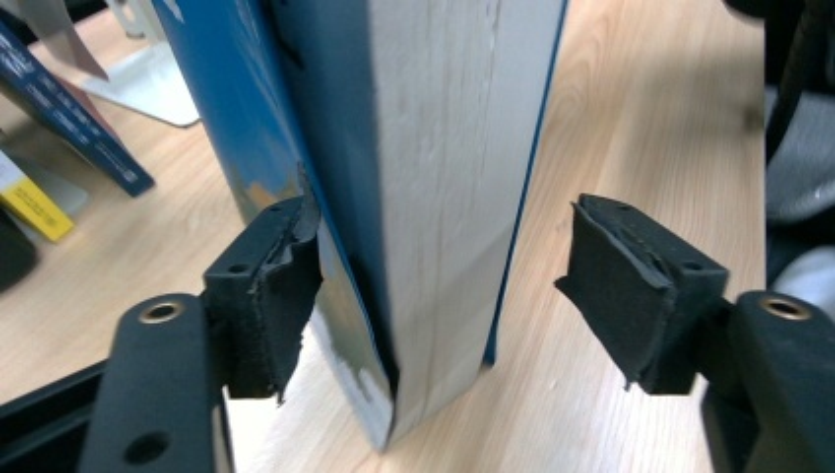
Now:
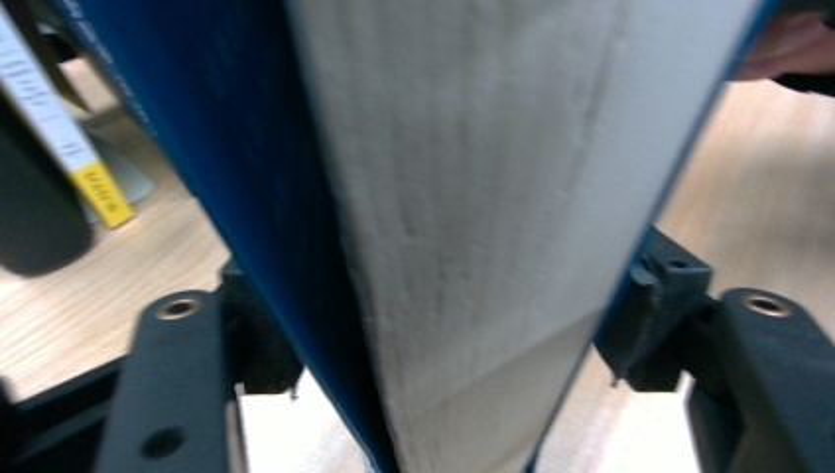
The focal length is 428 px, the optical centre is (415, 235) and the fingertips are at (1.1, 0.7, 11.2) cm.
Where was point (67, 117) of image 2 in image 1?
out of view
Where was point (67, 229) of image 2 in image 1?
[12, 250]
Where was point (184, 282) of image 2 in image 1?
[142, 280]
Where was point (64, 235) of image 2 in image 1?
[9, 256]
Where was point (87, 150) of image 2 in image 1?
[11, 171]
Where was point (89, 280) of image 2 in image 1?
[44, 293]
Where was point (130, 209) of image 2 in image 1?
[70, 221]
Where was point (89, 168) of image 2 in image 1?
[17, 187]
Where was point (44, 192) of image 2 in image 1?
out of view
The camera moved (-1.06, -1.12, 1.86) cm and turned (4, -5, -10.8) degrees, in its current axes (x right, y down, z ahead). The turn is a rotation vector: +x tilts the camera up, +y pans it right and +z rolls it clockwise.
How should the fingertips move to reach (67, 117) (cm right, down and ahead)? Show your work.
In image 1: out of view, so can't triangulate
Depth by eye ≈ 19.3 cm
Right of the camera ≈ -15.9 cm
Down from the camera ≈ -5.4 cm
Offset = (right, down, depth) - fingertips = (-15.9, -5.4, 19.3) - (1.1, 0.7, 11.2) = (-17.0, -6.1, 8.1) cm
Would closing now pinch that exact spot? no
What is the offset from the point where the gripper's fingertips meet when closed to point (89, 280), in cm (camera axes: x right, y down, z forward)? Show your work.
In image 1: (44, 293)
Lens distortion: small
Corrected for the turn = (44, 293) rotated by (-4, 5, 10.8) degrees = (96, 255)
Disparity in y = 255 - 280 = -25 px
Pixels from centre = 255 - 235 = 20 px
Depth = (focal length * move down - pixels from centre * move ahead) / disparity = (428 * (-1.12) - 20 * 1.86) / (-25) = (-479.36 - 37.2) / (-25) = -516.56 / (-25) = 20.7 cm
Right of the camera ≈ -16.0 cm
Down from the camera ≈ 2.2 cm
Offset = (right, down, depth) - fingertips = (-16.0, 2.2, 20.7) - (1.1, 0.7, 11.2) = (-17.1, 1.5, 9.5) cm
Would closing now pinch that exact spot? no
